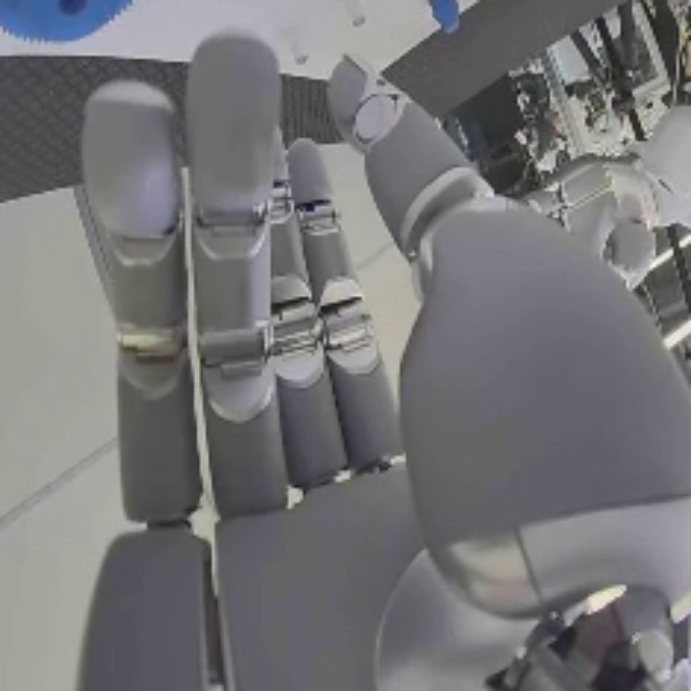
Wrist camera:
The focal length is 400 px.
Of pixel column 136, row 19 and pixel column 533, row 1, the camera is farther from pixel column 533, row 1.
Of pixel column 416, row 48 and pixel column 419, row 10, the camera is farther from pixel column 416, row 48.
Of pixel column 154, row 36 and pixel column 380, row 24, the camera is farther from pixel column 380, row 24.
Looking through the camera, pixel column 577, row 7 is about thirty-nine centimetres away.
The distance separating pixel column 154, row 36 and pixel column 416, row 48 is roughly twenty-seven centimetres.
